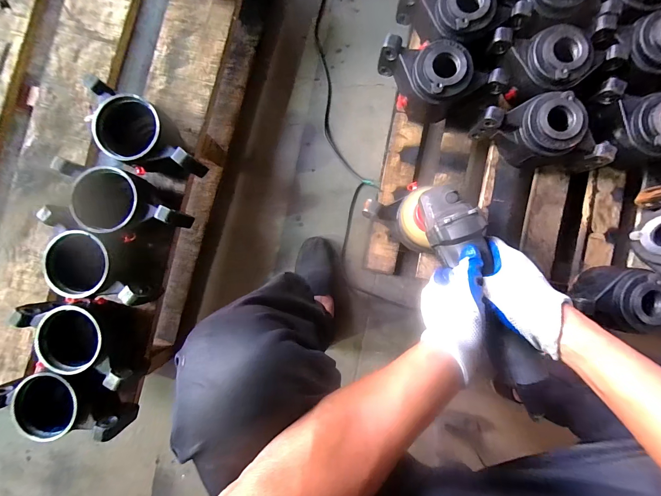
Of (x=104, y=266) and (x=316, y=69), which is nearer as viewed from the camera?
(x=104, y=266)

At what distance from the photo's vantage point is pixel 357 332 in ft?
2.270

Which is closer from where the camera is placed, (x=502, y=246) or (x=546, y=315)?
(x=546, y=315)

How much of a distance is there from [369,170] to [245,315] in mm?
537

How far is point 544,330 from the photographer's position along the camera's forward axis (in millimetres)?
298

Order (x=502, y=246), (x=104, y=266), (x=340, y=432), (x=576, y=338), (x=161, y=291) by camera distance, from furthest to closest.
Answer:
(x=161, y=291) → (x=104, y=266) → (x=502, y=246) → (x=576, y=338) → (x=340, y=432)

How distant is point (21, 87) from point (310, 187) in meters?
0.702

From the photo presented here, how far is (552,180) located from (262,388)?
0.672 m

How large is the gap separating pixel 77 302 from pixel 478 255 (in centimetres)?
64.0

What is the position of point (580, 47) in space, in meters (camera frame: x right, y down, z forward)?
(0.425, -0.339, 0.489)

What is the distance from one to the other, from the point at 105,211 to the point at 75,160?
7.54 inches

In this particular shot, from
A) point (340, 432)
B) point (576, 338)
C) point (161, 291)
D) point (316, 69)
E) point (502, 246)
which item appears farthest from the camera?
point (316, 69)

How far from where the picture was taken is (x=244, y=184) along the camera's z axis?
69.6cm

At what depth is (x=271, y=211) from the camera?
70.2 cm

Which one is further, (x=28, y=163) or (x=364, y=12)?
(x=364, y=12)

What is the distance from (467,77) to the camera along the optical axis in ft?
1.626

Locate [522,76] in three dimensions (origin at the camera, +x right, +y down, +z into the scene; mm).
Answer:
(352, -314, 527)

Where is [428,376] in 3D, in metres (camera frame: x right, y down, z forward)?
(0.089, 0.116, 0.262)

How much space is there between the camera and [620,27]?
51.3cm

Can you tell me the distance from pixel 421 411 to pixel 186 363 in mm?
200

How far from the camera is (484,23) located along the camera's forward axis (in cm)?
50.8

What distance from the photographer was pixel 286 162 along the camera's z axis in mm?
704

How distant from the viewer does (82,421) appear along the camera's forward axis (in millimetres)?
493
